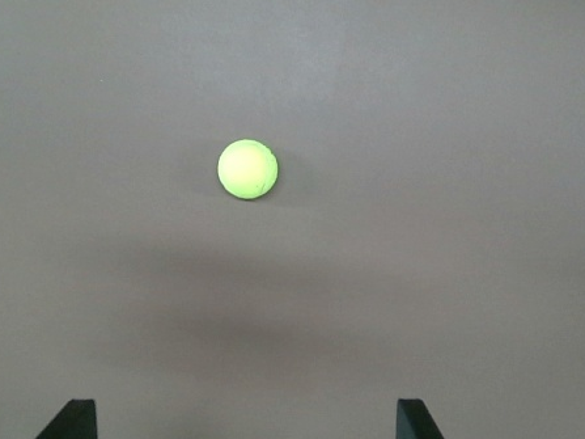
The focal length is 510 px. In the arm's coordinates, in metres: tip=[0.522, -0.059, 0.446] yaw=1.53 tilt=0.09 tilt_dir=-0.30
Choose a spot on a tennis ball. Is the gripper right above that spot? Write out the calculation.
Tennis ball: pixel (248, 169)
Where the gripper would land: (280, 201)
Gap right in the picture ~ -0.034 m
Gap up in the picture ~ 0.042 m
Picture right, in the arm's axes = (cos(yaw), sin(yaw)) = (cos(1.53), sin(1.53)) = (0.041, 0.999)
Picture up, in the arm's axes = (-sin(yaw), cos(yaw)) = (-0.999, 0.041)
Move = gap right * picture right + gap up * picture up = -0.034 * (0.041, 0.999) + 0.042 * (-0.999, 0.041) = (-0.043, -0.032) m
Target = tip + move = (0.522, -0.059) + (-0.043, -0.032) = (0.479, -0.091) m
Length of the move = sqrt((-0.043)**2 + (-0.032)**2) = 0.054 m
Lined up (within 0.02 m)? 0.054 >= 0.02, so no
